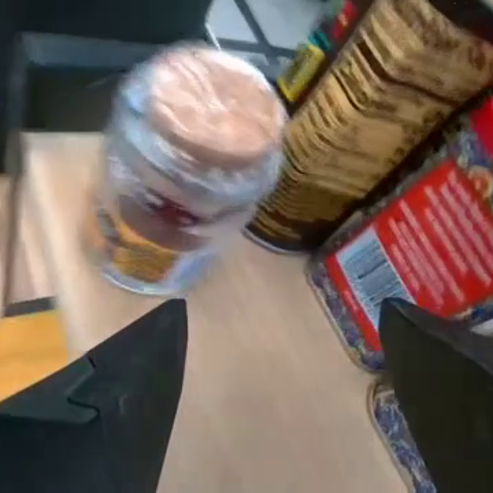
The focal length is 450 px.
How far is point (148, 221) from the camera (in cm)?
10.5
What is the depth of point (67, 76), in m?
0.12
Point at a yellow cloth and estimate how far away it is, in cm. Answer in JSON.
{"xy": [13, 354], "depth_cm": 23.1}
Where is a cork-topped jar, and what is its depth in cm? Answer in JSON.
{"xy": [189, 173], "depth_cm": 9.1}
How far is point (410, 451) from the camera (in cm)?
13.0
